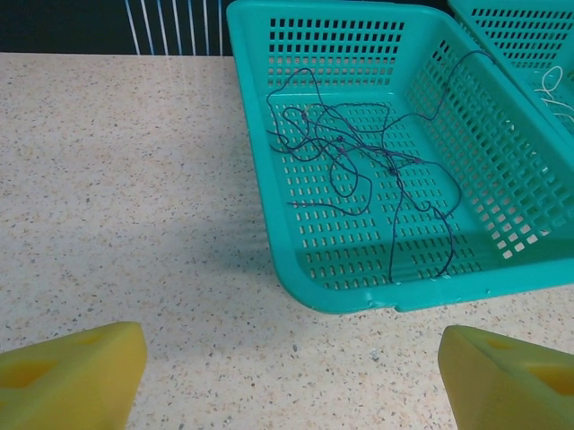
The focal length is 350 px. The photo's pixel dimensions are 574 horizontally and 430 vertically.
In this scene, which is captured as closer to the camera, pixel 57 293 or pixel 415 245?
pixel 57 293

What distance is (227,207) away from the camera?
34.0 centimetres

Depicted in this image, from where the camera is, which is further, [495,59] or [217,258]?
[495,59]

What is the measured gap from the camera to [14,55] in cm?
43.5

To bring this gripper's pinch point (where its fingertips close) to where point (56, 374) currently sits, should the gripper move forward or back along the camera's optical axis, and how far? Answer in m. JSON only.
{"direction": "back", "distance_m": 0.029}

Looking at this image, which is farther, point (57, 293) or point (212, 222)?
point (212, 222)

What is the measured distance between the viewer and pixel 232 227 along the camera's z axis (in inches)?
12.91

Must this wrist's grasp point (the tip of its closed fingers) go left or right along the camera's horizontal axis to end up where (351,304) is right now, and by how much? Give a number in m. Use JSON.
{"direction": "right", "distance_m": 0.033}

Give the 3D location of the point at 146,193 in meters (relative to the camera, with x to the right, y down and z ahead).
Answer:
(-0.136, -0.020, 0.338)

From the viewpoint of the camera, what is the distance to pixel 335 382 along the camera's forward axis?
26.1cm

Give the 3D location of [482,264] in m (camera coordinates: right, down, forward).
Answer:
(0.187, 0.048, 0.330)

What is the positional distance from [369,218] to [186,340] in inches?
7.97

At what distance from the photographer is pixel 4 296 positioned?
0.877ft

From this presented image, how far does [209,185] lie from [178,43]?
0.24 meters

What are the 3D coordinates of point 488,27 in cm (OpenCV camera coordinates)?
(28.3, -26.3, 48.5)

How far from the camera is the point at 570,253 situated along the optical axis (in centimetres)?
26.3

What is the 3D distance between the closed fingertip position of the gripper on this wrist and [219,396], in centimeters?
18.6

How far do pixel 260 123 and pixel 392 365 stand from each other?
0.21 m

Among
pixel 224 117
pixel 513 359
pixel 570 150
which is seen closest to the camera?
pixel 513 359

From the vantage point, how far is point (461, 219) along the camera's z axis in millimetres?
361

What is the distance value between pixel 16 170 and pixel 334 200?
1.025ft

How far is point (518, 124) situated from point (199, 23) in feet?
1.27

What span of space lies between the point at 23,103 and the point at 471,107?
49.3 cm

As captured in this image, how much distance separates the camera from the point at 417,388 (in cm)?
26.5

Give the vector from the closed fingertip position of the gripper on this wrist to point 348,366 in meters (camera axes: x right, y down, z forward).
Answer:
(0.046, 0.083, 0.175)

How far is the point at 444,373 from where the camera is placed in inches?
3.60

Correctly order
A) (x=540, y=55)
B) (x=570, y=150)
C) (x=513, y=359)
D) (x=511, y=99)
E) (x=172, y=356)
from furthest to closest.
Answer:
1. (x=540, y=55)
2. (x=511, y=99)
3. (x=570, y=150)
4. (x=172, y=356)
5. (x=513, y=359)
